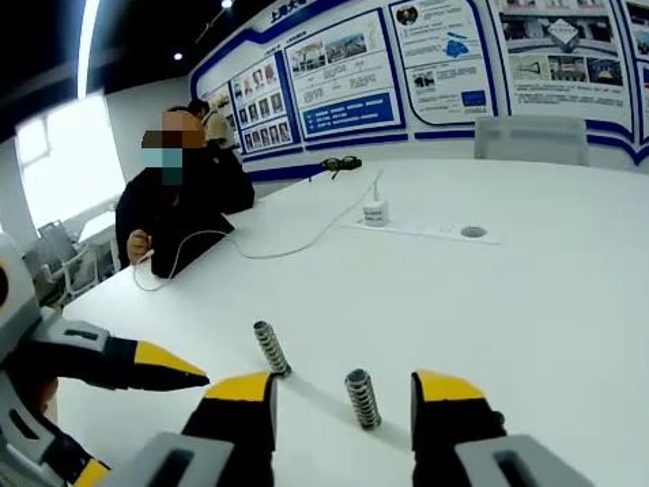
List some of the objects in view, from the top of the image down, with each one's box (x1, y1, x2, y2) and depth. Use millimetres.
grey office chair: [475, 116, 588, 166]; 697 mm
black glasses: [321, 156, 362, 180]; 1086 mm
white power adapter: [363, 178, 389, 227]; 482 mm
metal spring: [253, 321, 293, 378]; 208 mm
metal spring: [344, 369, 381, 430]; 148 mm

